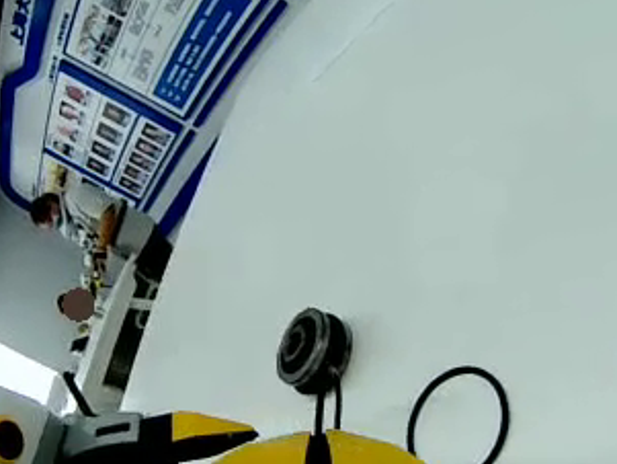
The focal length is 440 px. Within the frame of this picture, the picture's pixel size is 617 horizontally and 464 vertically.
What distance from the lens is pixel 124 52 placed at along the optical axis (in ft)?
8.19

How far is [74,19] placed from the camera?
90.76 inches

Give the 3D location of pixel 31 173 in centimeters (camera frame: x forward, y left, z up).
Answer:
(366.7, 275.1, 57.3)

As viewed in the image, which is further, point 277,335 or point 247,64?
point 247,64

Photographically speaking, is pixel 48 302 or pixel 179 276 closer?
pixel 179 276

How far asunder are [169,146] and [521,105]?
3.24 metres

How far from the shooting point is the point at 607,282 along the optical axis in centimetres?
11.0

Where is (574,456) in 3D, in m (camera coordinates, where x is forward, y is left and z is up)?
(0.092, -0.074, -0.063)

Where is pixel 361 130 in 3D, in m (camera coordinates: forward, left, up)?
(0.327, -0.041, 0.078)

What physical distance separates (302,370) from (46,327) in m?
4.68

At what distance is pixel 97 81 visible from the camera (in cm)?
271.5

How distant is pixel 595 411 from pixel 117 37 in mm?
2956

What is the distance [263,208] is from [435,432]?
33.8 centimetres

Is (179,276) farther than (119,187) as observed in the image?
No

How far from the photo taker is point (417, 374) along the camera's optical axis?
16.4cm

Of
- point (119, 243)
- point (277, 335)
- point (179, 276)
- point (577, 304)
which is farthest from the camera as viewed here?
point (119, 243)

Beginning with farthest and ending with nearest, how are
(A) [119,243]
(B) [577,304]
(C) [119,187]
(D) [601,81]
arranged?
(C) [119,187]
(A) [119,243]
(D) [601,81]
(B) [577,304]

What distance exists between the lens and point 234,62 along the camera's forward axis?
2.50 m

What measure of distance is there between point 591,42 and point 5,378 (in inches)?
193.46

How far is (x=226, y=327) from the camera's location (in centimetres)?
38.1

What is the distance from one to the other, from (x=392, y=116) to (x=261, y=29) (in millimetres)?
2298

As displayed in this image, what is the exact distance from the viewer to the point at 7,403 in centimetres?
18.7

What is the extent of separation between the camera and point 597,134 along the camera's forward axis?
135 millimetres
